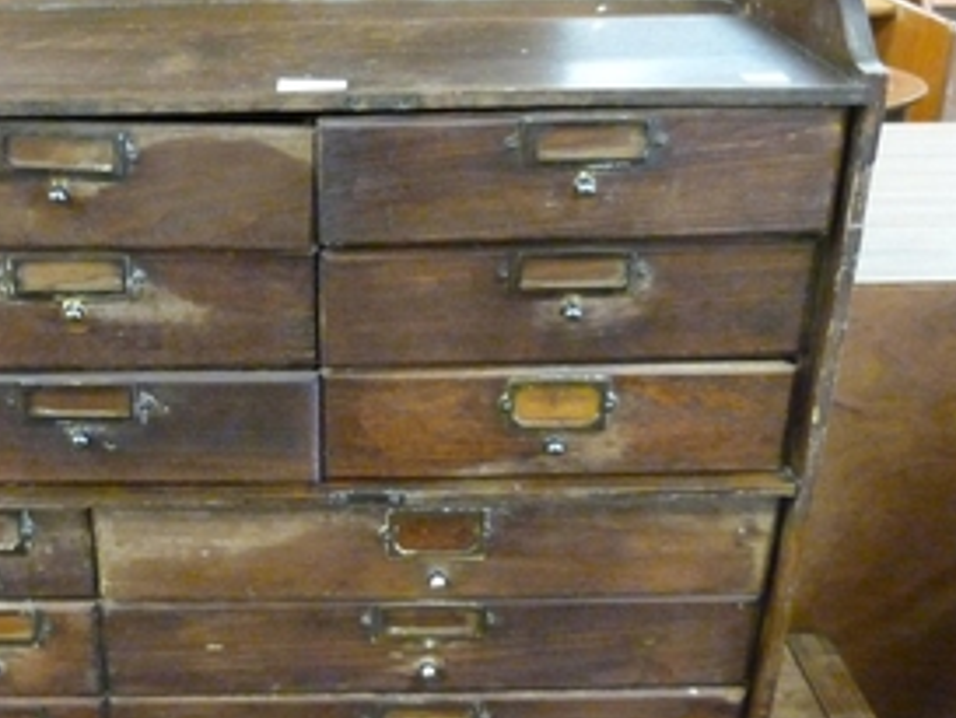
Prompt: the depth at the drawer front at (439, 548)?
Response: About 1.124 metres.

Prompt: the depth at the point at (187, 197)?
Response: About 1.018 metres.

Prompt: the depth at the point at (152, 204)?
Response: About 1.020 metres.

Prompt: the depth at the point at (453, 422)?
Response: About 1.081 metres.

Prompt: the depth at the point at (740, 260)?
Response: About 1.041 metres.

